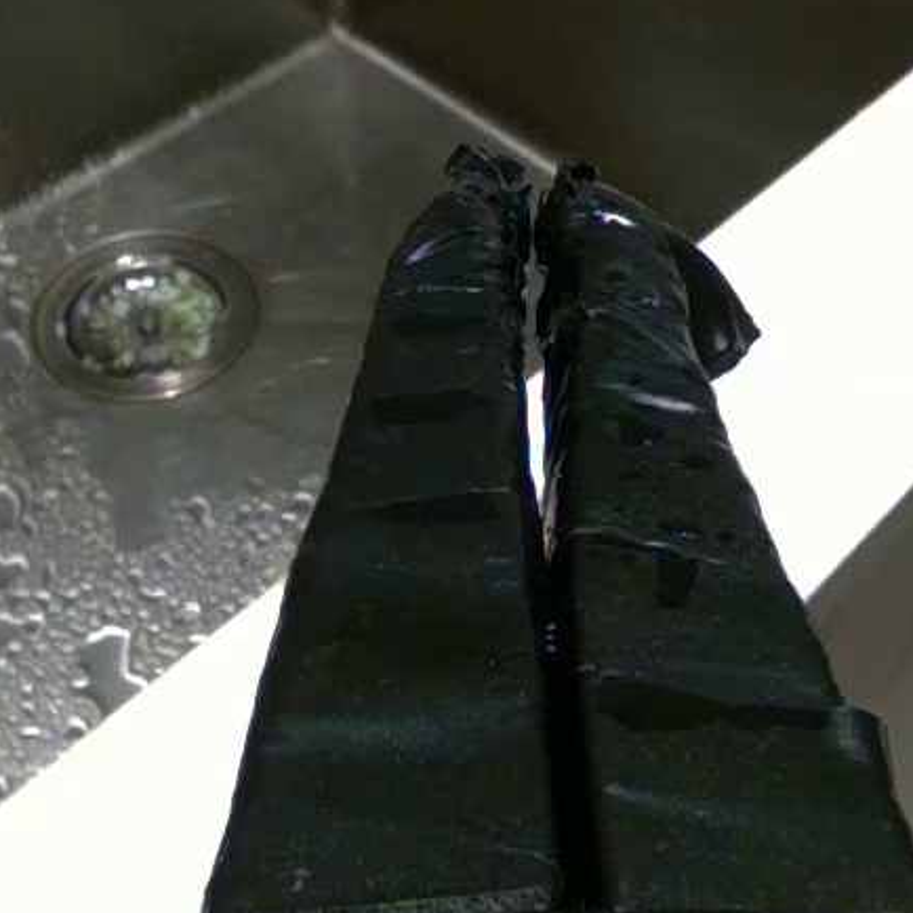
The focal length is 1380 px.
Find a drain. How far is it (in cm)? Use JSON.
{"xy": [144, 306], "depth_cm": 72.9}
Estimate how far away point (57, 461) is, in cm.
66.5
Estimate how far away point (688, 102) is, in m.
0.700
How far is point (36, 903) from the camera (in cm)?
29.7
